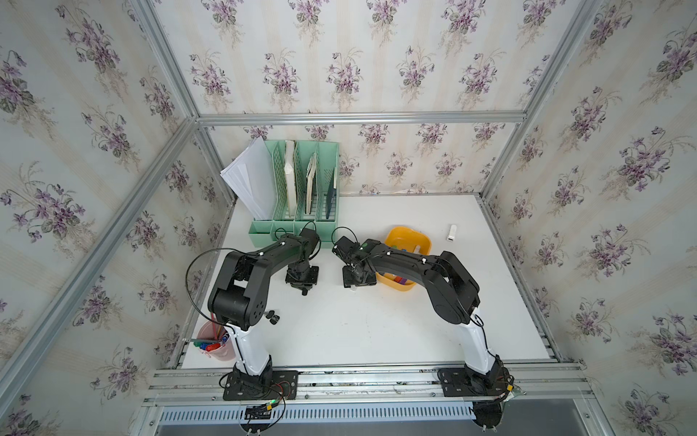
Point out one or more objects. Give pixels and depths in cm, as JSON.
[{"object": "white usb drive", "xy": [300, 319], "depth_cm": 89.8}, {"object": "white usb drive", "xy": [346, 294], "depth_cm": 92.4}, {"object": "aluminium front rail", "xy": [337, 387], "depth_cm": 75.2}, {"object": "white paper stack", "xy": [252, 176], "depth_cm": 96.5}, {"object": "black binder clips", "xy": [274, 320], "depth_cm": 85.7}]
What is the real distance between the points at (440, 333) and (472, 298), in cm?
34.3
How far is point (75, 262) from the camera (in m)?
0.56
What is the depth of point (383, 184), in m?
1.23
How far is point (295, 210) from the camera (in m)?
1.06
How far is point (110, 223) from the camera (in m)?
0.62
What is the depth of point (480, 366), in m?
0.62
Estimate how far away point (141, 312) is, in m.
0.74
